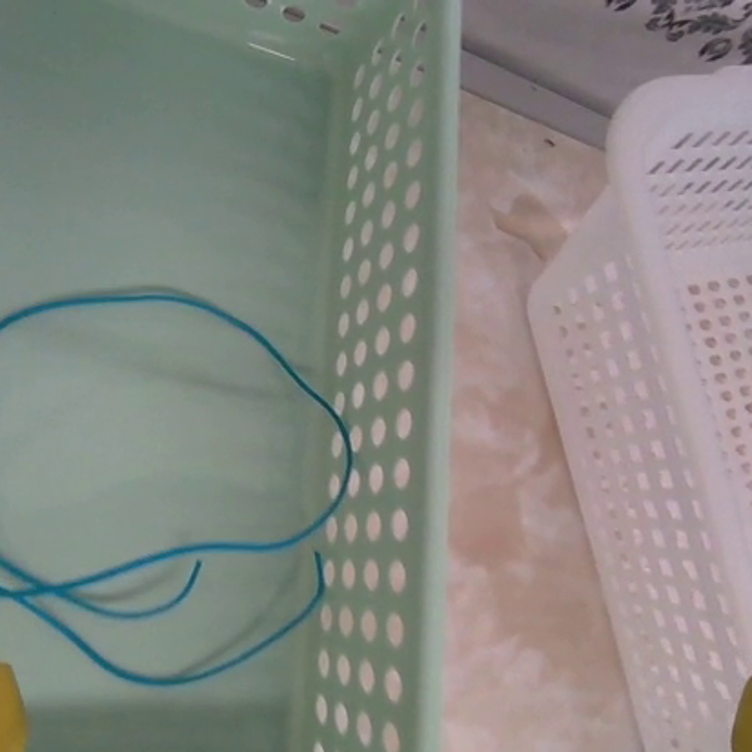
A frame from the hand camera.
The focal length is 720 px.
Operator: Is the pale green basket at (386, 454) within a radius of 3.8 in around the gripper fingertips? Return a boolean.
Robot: False
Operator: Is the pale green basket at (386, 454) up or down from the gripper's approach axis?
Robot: Down
